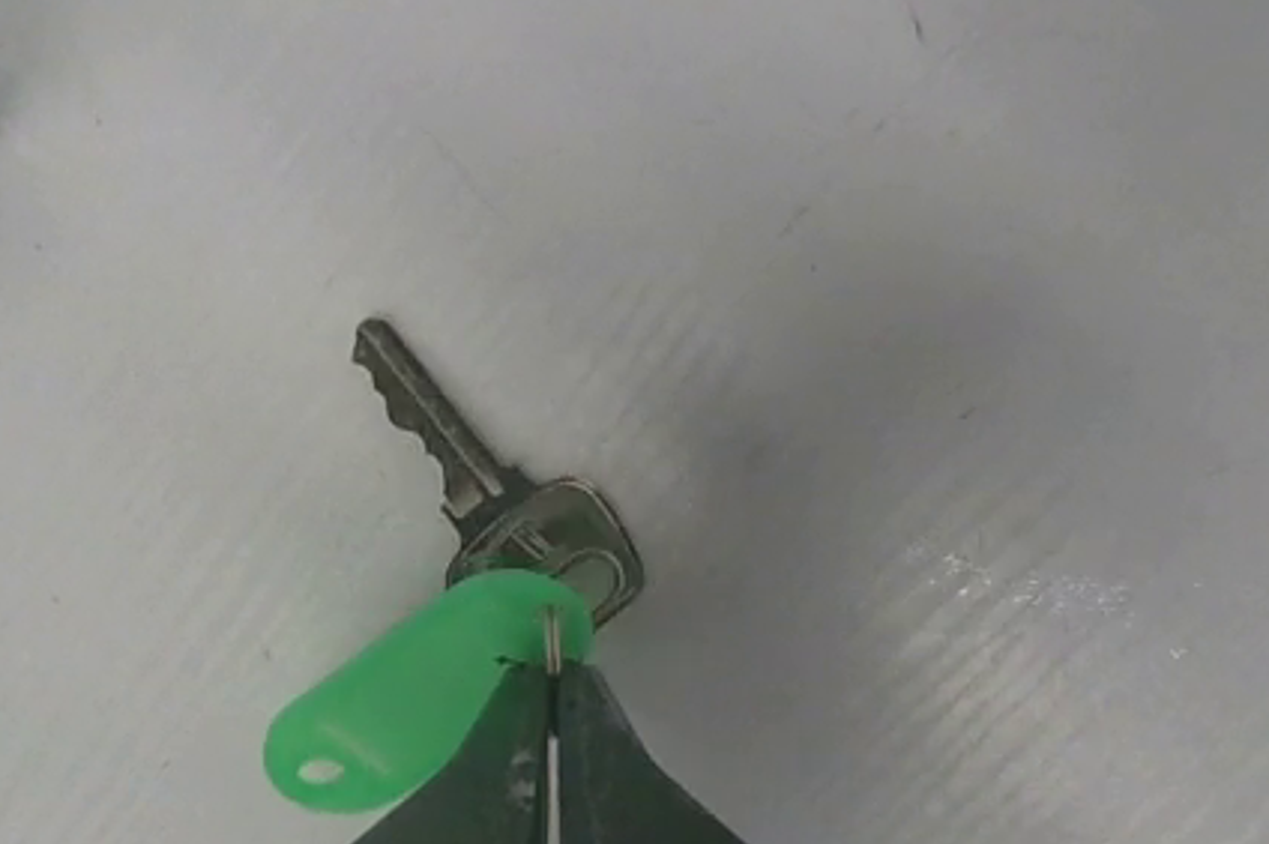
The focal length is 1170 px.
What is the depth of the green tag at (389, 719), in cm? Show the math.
Physical size ≈ 4.7 cm
Edge pixels: (289, 794), (567, 586)
Size in the image = √((567 - 289)² + (794 - 586)²) = 347 px
Distance from the camera = focal length · physical size / size in the image = 1170 · 4.7 / 347 = 15.8 cm
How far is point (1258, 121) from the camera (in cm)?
14.3
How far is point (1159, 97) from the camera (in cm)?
14.5
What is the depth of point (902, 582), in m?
0.154
